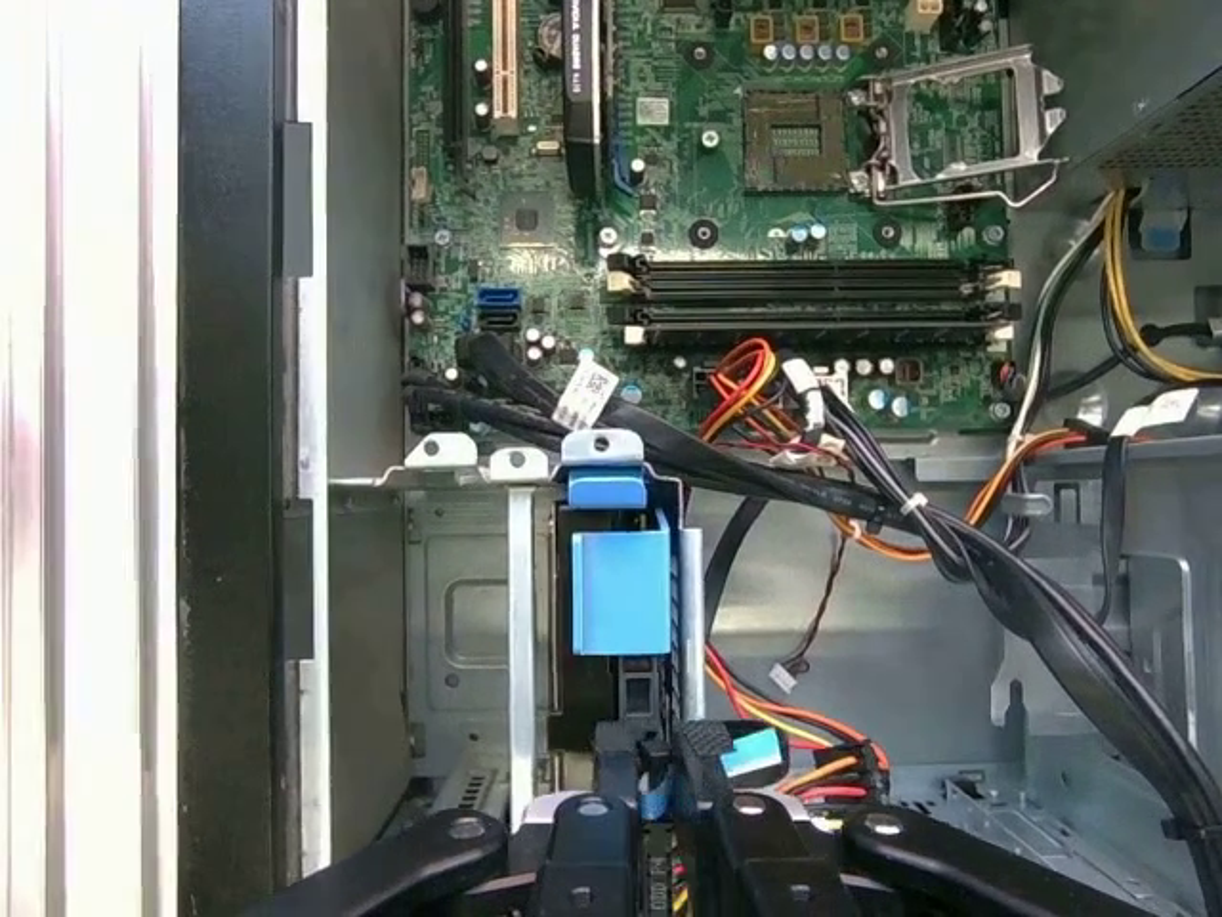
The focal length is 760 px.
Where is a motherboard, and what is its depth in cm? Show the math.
Pixel: (638, 195)
Endpoints: (407, 217), (1005, 217)
Span in the image = 1005 - 407 = 598 px
True span ≈ 24.2 cm
Depth = focal length × true span / span in the image = 760 × 24.2 / 598 = 30.8 cm
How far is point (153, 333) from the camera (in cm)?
31.9
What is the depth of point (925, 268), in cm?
29.9
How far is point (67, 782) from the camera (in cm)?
31.3
